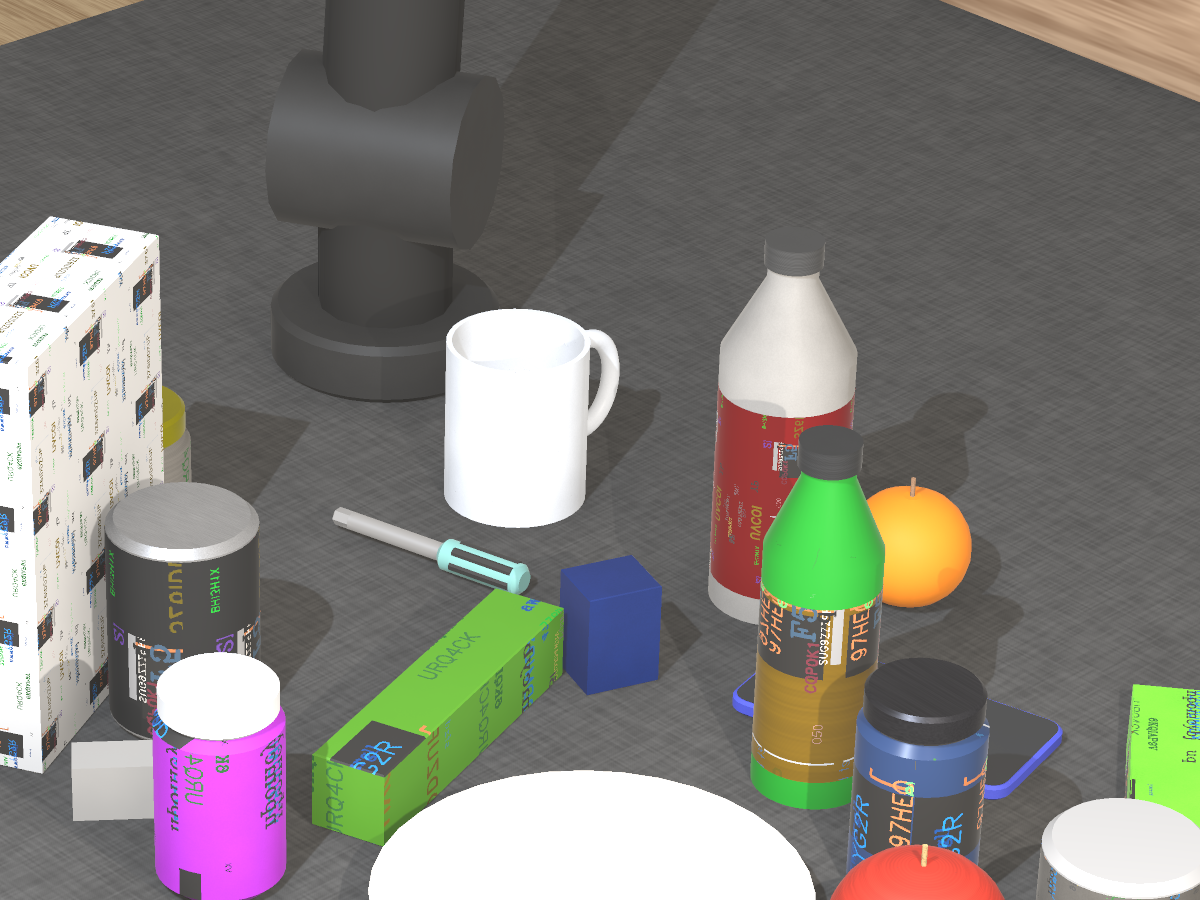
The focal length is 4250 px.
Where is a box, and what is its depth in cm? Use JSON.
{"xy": [436, 717], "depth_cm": 201.7}
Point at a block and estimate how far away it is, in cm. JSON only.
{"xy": [610, 624], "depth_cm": 210.0}
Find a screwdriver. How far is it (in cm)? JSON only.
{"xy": [445, 553], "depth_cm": 220.7}
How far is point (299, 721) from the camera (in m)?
2.085
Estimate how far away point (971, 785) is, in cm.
192.5
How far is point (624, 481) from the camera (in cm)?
231.0
